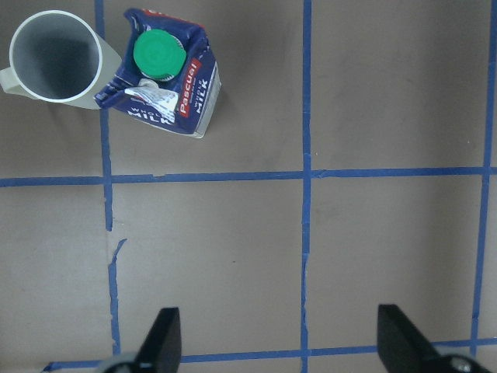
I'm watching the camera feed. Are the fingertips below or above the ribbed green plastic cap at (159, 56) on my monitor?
The fingertips appear below the ribbed green plastic cap at (159, 56) in the image.
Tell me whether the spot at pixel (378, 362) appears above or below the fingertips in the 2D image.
The spot at pixel (378, 362) appears below the fingertips in the 2D image.
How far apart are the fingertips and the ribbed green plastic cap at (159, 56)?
Around 7.1 in, I'd say.
